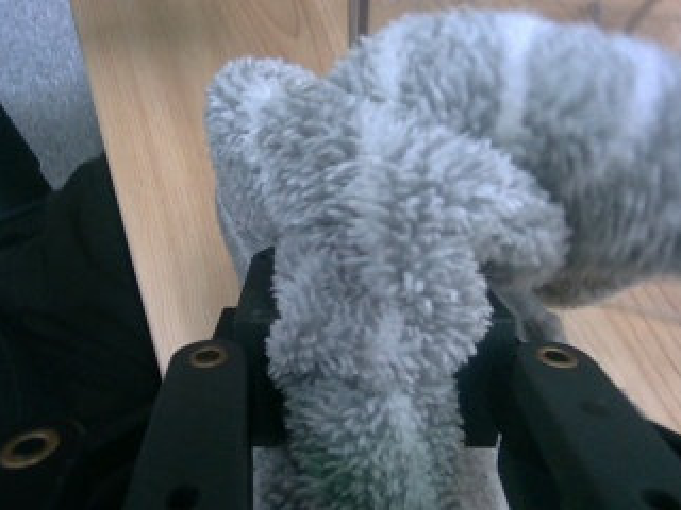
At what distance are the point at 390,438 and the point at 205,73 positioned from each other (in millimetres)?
194

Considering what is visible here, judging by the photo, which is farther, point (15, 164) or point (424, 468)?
point (15, 164)

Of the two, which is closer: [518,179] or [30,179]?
[518,179]

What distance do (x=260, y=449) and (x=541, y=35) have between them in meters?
0.086

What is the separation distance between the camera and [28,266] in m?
0.272

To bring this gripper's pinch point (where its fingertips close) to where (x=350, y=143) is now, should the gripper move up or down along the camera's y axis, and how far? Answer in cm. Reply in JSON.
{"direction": "up", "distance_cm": 2.4}

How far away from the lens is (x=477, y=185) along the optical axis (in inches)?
2.93

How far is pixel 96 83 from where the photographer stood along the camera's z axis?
211 millimetres

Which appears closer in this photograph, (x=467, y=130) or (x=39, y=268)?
(x=467, y=130)

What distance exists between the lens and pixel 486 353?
0.254ft

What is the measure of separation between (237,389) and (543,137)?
63mm

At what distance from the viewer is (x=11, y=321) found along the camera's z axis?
0.251m

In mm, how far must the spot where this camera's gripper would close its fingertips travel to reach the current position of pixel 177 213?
103

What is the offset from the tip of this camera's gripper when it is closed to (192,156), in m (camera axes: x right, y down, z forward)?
(-0.066, -0.049, 0.083)

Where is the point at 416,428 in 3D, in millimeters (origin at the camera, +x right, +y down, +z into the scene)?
(11, 27, 72)

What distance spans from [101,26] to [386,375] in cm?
23.9

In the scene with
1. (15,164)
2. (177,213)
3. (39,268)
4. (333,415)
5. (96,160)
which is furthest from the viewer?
(15,164)

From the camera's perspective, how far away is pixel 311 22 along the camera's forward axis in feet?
0.727

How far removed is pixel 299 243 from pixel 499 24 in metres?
0.052

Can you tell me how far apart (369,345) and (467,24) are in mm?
58

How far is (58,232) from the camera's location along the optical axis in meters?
0.274

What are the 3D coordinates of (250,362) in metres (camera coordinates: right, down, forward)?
(-0.015, 0.018, 0.076)

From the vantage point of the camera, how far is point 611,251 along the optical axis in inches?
3.23

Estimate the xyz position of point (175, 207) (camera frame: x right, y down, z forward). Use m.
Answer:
(-0.068, -0.020, 0.187)

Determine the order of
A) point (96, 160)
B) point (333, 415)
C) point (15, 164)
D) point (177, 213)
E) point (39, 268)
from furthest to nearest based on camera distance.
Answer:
point (15, 164), point (96, 160), point (39, 268), point (177, 213), point (333, 415)

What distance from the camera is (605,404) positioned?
6.4 cm

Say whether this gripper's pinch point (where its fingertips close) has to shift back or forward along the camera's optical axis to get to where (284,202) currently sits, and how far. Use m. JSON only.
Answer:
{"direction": "back", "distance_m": 0.034}
